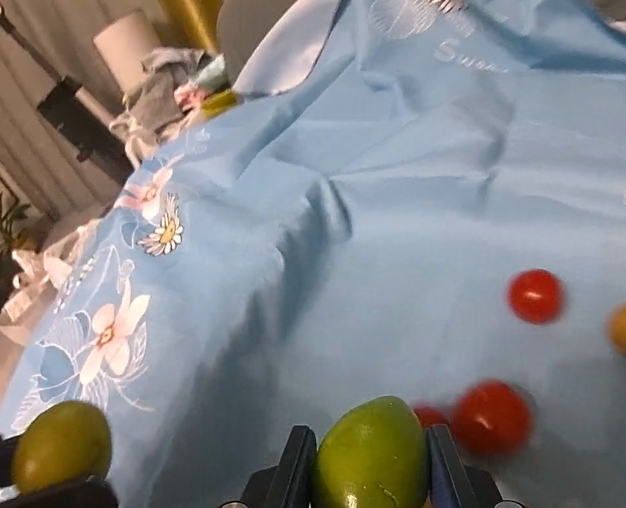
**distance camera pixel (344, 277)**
242mm

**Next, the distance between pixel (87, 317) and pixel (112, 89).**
1210mm

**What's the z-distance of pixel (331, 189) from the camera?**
267mm

